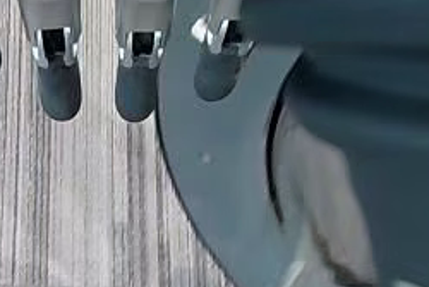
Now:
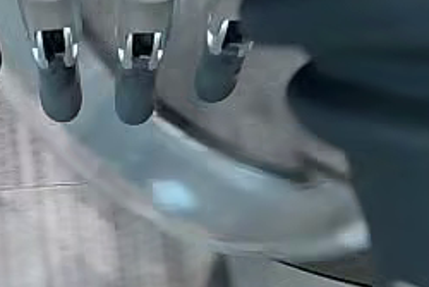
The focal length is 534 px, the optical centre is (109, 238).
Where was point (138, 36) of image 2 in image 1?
on the gripper
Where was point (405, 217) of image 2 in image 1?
on the gripper
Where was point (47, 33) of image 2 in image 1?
on the gripper
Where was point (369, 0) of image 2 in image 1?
on the gripper
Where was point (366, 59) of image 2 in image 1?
on the gripper
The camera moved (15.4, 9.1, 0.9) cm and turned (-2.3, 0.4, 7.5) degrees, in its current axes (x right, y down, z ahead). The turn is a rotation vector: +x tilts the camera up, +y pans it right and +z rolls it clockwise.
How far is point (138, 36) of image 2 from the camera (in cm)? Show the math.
Match in image 1: it moves with the camera, so can't triangulate
Depth by eye ≈ 15.5 cm
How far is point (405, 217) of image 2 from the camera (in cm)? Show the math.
Match in image 1: it moves with the camera, so can't triangulate
Depth by eye ≈ 6.7 cm
